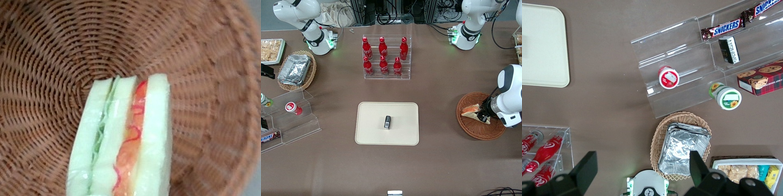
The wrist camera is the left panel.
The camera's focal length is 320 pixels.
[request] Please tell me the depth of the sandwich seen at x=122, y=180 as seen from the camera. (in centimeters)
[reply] 14
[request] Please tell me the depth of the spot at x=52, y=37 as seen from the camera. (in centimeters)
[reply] 31
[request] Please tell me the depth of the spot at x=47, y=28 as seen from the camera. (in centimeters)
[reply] 31
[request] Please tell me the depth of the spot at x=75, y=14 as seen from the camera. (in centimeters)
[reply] 30
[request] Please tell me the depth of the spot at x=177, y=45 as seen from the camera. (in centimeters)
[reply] 29
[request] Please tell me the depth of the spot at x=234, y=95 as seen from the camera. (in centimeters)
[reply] 26
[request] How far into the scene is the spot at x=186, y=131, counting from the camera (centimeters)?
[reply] 30
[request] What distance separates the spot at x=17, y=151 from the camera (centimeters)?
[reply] 33
